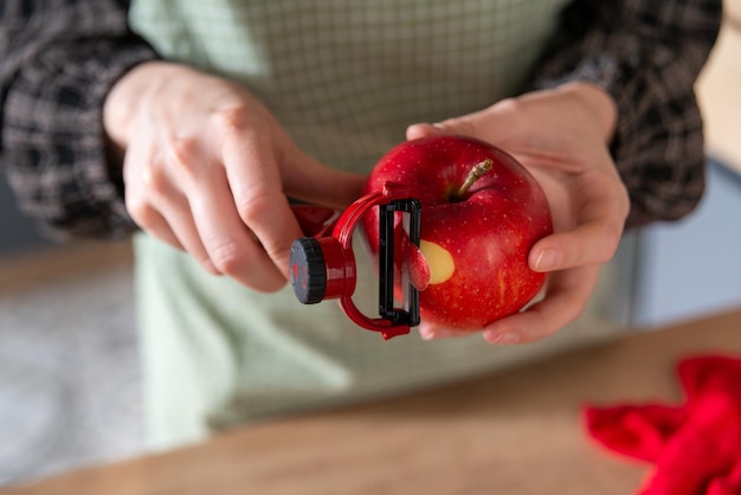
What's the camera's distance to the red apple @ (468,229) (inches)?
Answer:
It's about 20.4 in away.
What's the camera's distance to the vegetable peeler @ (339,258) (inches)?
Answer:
It's about 19.3 in away.
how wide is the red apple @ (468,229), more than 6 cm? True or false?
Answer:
True.
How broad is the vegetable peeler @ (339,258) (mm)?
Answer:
Somewhere near 52 mm.
